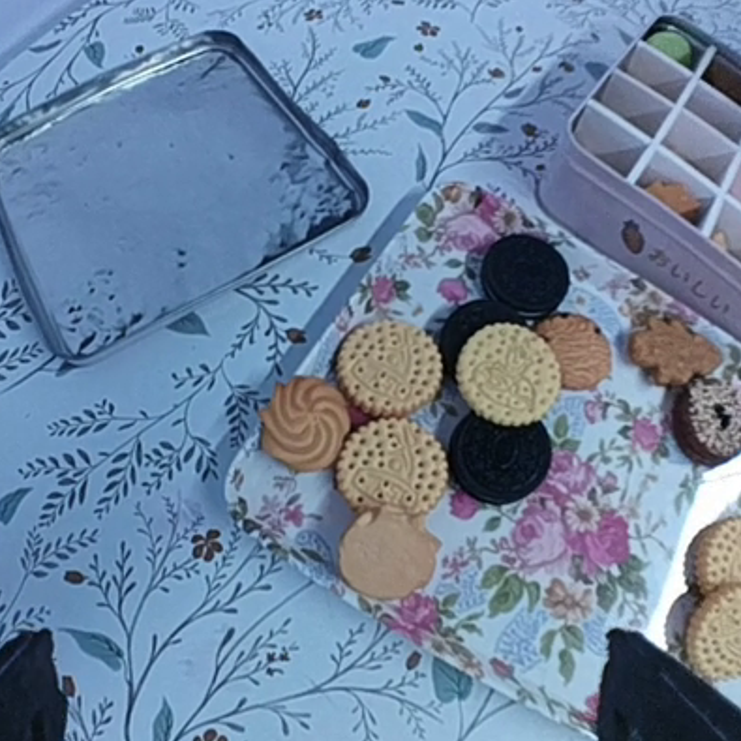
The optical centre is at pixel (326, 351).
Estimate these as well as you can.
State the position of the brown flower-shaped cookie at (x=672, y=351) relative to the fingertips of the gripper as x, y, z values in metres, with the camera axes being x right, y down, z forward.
(0.175, -0.052, 0.199)

